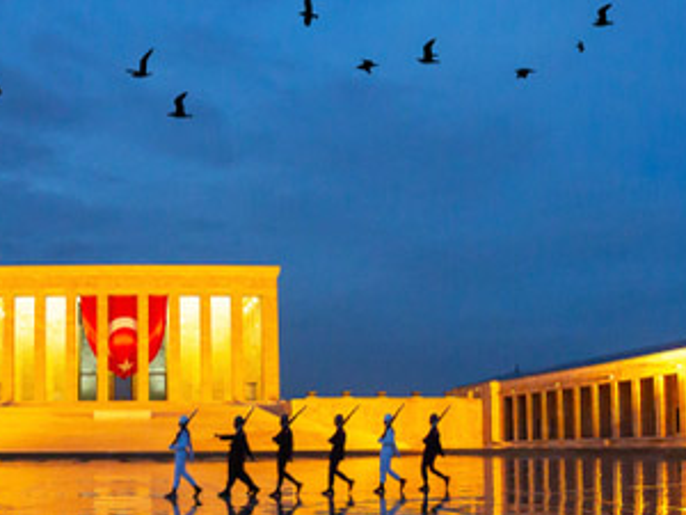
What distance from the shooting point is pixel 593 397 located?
66930mm

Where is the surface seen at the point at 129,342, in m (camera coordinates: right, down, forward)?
(-13.81, 5.56, 59.97)

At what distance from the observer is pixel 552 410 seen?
7195 cm

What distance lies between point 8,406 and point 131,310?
12.7 m

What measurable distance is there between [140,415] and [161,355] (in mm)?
14073

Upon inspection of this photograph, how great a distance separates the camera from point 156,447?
127ft

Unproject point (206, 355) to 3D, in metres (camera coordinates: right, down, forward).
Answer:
(-9.05, 6.54, 61.69)

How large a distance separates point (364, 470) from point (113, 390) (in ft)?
118

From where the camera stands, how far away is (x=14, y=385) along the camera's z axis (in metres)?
58.4

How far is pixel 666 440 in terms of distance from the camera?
54559mm

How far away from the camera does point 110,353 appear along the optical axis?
59717 millimetres

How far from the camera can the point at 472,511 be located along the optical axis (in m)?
14.9

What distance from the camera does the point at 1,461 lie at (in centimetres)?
3235

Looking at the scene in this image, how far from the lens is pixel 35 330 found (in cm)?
5891

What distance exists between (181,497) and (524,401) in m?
59.8

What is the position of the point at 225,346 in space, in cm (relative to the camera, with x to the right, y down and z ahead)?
(-792, 597, 6212)

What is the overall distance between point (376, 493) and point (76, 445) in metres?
23.6

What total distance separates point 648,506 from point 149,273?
47.5 meters
